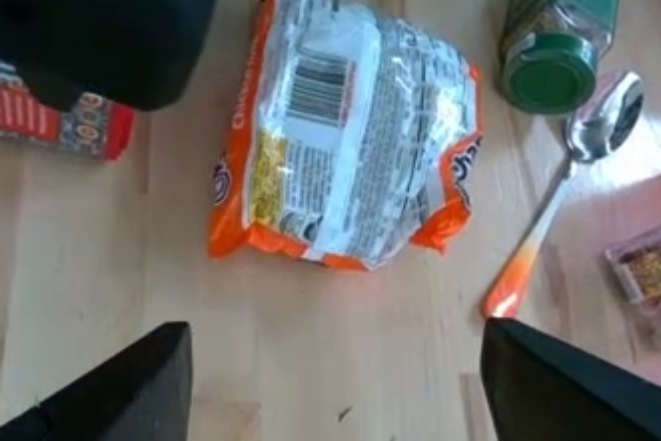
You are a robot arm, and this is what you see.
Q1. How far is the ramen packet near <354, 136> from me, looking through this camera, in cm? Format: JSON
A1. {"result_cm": 25.5}

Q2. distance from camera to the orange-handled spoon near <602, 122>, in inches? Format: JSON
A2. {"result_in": 13.1}

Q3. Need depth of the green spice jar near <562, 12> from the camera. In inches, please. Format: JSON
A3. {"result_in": 12.5}

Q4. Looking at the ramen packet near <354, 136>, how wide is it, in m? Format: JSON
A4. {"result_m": 0.104}

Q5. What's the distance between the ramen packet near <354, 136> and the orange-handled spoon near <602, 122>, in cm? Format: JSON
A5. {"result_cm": 15.7}

